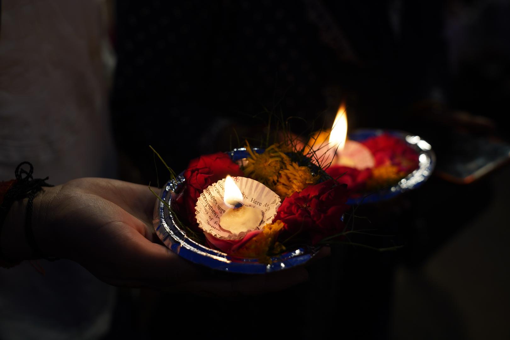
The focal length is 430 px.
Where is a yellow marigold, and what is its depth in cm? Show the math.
Location: (263, 243)
Edge pixels: (241, 257), (284, 224)
Apparent size = sqrt((284 - 241)^2 + (257 - 224)^2) = 54 px
Physical size ≈ 3.3 cm
Distance = focal length * physical size / apparent size = 430 * 3.3 / 54 = 26.3 cm
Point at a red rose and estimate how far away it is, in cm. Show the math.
Location: (201, 181)
Edge pixels: (179, 213), (225, 153)
Apparent size = sqrt((225 - 179)^2 + (213 - 153)^2) = 76 px
Physical size ≈ 5.4 cm
Distance = focal length * physical size / apparent size = 430 * 5.4 / 76 = 30.6 cm
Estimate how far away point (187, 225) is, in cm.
30.2
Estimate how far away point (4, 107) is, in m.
0.436
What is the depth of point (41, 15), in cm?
44.7
